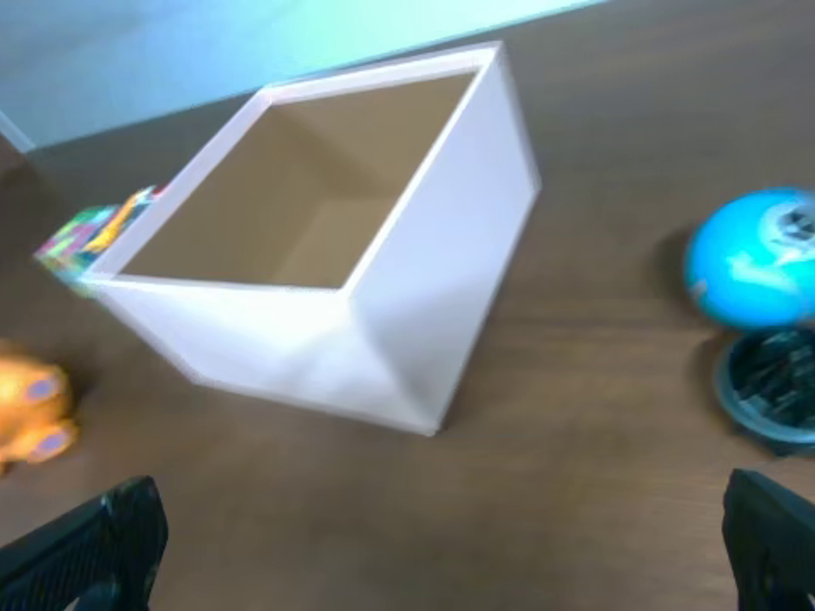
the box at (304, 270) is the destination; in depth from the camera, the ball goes farther
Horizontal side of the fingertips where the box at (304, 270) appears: left
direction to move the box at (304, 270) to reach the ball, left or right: right
